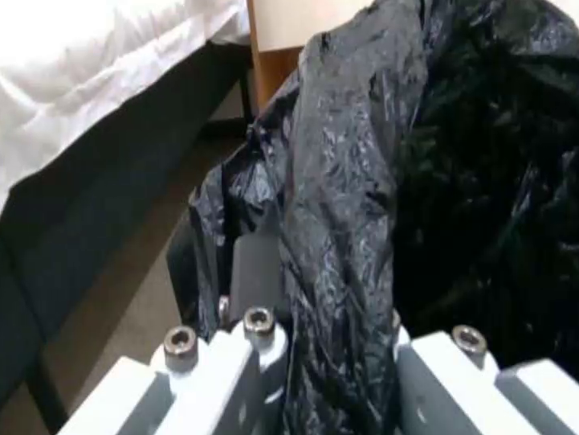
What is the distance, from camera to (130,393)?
3.00 inches

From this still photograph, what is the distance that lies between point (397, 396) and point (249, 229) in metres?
0.062

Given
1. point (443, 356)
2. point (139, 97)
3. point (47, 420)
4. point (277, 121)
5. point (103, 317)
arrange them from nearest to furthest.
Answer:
point (443, 356) → point (277, 121) → point (47, 420) → point (139, 97) → point (103, 317)

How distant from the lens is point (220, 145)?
132.1cm

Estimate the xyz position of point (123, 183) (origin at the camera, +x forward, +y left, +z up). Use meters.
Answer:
(0.556, 0.244, 0.037)

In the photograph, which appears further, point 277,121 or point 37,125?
point 37,125

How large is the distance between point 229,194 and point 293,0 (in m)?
0.775

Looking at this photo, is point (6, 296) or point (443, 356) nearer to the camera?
point (443, 356)

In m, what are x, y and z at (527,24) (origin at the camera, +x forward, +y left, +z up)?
(0.157, -0.090, 0.055)

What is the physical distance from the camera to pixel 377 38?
125mm

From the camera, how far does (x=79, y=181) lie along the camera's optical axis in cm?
45.9

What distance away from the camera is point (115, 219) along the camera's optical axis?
54.0 centimetres

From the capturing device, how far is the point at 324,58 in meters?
0.124

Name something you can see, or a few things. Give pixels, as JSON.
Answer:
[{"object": "liner", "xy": [356, 181]}]

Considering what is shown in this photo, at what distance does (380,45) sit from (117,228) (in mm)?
510

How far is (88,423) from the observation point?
0.070 metres

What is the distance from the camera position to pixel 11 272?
36.9cm

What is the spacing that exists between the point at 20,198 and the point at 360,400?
40.4cm
